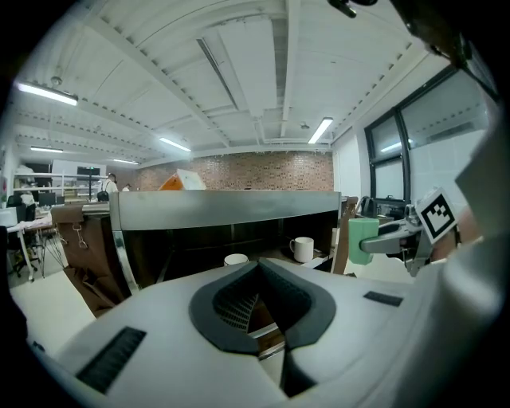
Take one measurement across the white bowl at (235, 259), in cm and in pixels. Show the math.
Physical size ≈ 7.4 cm
Edge pixels: (224, 260), (247, 257)
Size in the image = √((247 − 224)² + (260 − 257)²) = 23 px
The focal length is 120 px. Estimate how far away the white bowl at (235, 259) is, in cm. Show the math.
Depth = focal length × physical size / size in the image = 120 × 7.4 / 23 = 38.6 cm
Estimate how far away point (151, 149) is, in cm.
349.5
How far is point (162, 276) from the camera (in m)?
0.34
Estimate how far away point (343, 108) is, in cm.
184.5
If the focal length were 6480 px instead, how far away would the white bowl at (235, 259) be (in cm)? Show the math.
Depth = focal length × physical size / size in the image = 6480 × 7.4 / 23 = 2084.9 cm
